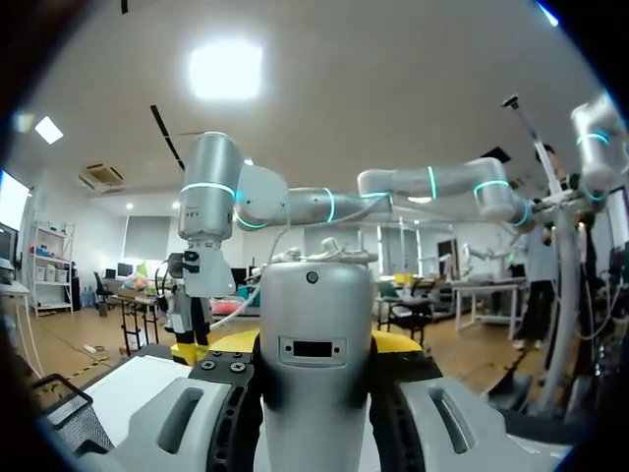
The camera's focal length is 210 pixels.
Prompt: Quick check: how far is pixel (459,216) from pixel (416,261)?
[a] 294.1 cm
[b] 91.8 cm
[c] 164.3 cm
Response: c

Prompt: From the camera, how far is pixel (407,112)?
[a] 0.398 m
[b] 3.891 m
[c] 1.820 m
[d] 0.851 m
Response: c

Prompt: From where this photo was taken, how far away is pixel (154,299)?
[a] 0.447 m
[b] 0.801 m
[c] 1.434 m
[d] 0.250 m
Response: c

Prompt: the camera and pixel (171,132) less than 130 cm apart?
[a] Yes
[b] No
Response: b

